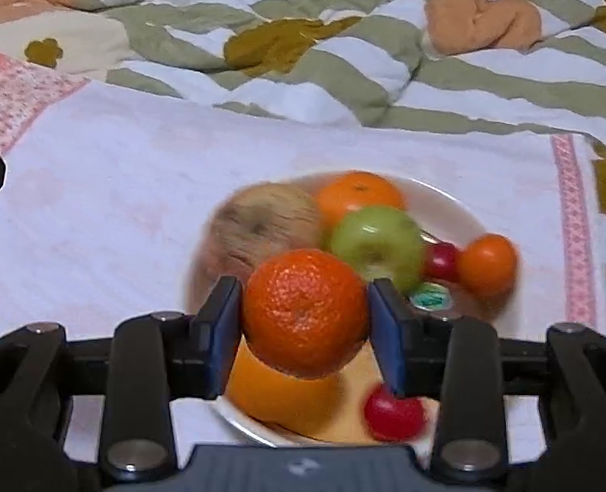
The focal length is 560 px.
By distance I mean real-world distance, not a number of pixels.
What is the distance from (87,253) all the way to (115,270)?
2.8 cm

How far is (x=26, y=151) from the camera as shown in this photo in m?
0.446

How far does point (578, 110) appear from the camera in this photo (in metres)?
0.759

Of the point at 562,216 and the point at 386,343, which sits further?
the point at 562,216

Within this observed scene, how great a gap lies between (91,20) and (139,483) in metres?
0.935

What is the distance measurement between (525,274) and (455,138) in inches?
5.96

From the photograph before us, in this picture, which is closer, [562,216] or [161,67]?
[562,216]

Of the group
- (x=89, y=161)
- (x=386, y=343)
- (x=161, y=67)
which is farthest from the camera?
(x=161, y=67)

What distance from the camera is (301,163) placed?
433mm

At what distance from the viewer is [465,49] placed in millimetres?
860

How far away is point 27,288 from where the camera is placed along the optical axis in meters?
0.361

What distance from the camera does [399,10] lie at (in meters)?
0.840

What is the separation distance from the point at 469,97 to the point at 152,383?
0.803m

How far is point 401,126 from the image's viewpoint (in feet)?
2.485

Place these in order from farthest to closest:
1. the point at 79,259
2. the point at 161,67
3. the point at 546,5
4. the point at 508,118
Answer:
1. the point at 546,5
2. the point at 161,67
3. the point at 508,118
4. the point at 79,259

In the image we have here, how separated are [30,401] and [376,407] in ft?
0.770

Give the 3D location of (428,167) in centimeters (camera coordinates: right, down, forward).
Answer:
(9.7, -5.9, 43.3)

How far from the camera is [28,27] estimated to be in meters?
0.834

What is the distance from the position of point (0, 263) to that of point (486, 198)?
36.1 centimetres

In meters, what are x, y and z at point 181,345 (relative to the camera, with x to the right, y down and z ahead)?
(-0.023, 0.019, 0.105)

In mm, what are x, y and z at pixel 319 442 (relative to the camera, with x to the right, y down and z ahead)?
(9, 105, 291)

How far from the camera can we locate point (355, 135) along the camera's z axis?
465mm

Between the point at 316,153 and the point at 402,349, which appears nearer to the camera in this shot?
the point at 402,349
